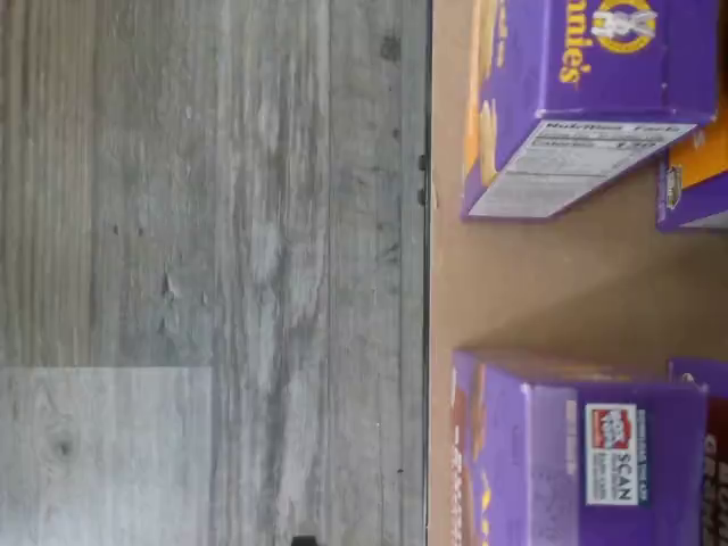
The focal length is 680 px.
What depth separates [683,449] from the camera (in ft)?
0.567

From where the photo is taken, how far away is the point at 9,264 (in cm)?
45.3

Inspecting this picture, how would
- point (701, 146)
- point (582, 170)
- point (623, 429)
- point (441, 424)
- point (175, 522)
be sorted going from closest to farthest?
point (623, 429), point (582, 170), point (701, 146), point (441, 424), point (175, 522)

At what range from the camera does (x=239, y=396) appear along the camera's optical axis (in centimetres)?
44.5

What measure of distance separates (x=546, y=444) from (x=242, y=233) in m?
0.313

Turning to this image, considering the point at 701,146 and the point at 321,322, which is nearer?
the point at 701,146

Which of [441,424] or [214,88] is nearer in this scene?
[441,424]

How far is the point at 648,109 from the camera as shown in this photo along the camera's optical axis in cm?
17.9

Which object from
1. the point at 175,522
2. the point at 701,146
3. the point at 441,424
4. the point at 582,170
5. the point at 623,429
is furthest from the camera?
the point at 175,522

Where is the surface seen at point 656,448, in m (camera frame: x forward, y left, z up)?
(0.173, -0.071, -0.041)

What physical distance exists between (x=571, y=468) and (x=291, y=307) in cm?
29.5

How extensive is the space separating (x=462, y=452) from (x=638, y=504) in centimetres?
13.0

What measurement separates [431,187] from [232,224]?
14.3 centimetres

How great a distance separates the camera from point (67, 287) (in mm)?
451

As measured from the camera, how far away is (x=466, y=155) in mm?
340

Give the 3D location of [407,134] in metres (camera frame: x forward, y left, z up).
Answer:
(0.451, -0.022, 0.099)

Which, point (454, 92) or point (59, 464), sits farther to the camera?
point (59, 464)

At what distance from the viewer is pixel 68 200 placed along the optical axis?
0.453 m

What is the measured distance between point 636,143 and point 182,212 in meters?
0.320

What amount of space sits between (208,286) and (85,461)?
13.7 cm

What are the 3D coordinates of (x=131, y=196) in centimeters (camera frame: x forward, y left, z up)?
(45.3, 15.9, 5.9)

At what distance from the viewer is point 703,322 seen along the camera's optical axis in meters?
0.369

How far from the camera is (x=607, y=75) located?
179 mm
